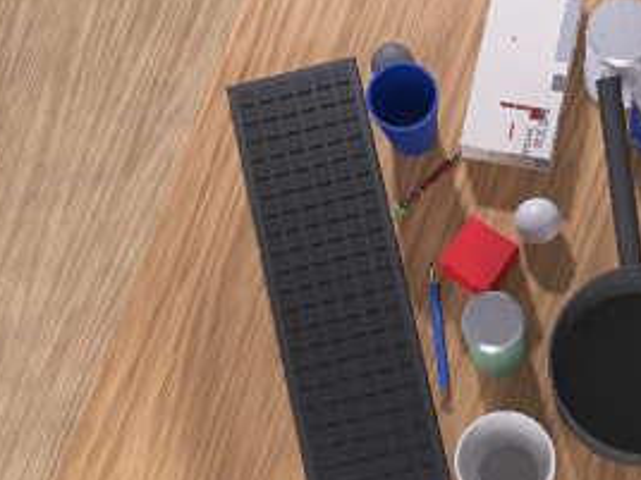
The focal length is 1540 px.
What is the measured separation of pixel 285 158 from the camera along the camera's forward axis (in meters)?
1.488

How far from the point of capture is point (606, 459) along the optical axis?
4.539 feet

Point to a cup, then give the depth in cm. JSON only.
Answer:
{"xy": [405, 106], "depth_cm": 147.8}

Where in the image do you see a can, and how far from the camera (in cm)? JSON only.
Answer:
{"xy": [496, 333], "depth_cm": 129.5}

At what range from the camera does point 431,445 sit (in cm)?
140.0

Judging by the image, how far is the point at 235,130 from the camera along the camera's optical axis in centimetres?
150.7

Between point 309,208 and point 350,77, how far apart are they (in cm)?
13.7

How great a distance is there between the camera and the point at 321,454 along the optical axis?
55.52 inches

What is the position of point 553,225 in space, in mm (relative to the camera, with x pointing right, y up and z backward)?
(215, 13, -1413)

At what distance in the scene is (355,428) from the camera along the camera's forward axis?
1.412 meters

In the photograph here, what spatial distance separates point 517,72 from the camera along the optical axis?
4.757 feet

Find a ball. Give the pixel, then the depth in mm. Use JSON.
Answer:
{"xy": [536, 220], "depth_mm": 1409}

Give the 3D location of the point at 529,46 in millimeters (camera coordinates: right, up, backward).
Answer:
(197, 183, -1455)

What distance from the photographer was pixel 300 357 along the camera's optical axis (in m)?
1.436
